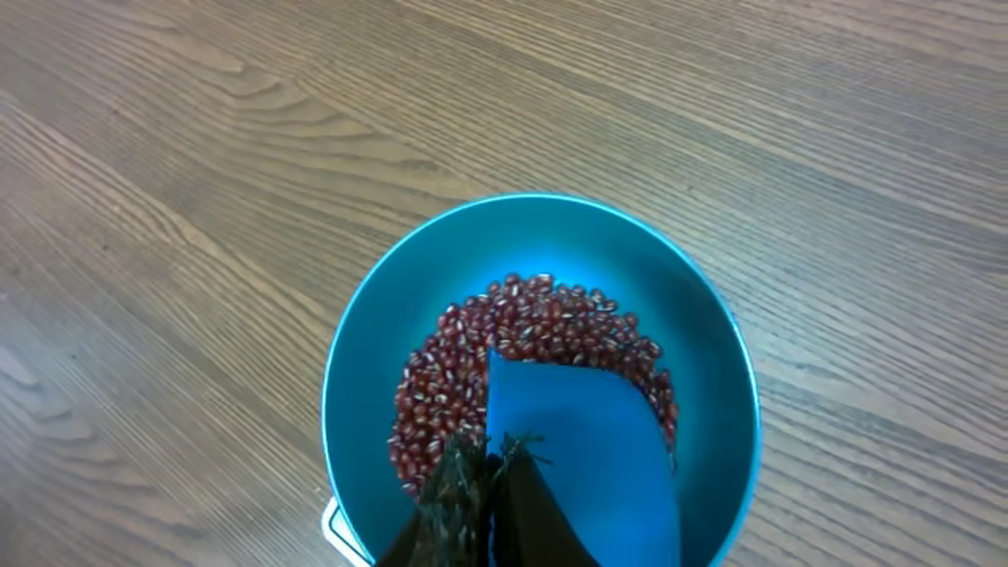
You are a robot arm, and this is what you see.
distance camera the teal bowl 9.2 inches
